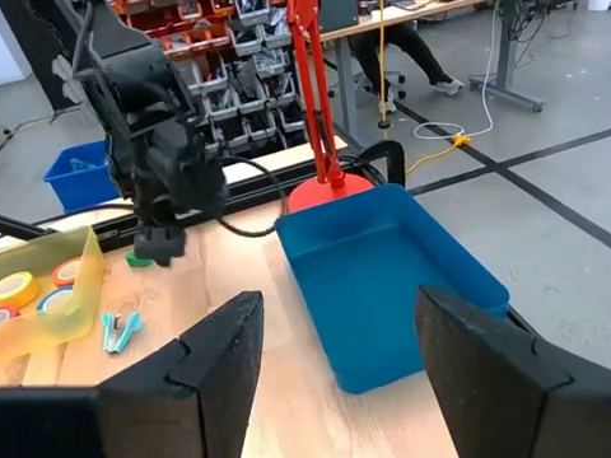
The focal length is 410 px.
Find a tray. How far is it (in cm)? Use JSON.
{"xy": [368, 247], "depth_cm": 58.7}
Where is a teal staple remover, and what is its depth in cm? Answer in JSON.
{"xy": [116, 336], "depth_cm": 52.1}
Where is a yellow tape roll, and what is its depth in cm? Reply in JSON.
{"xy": [14, 290], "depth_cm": 59.9}
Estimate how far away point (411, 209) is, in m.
0.559
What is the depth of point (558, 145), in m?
2.331
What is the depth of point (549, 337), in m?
1.351
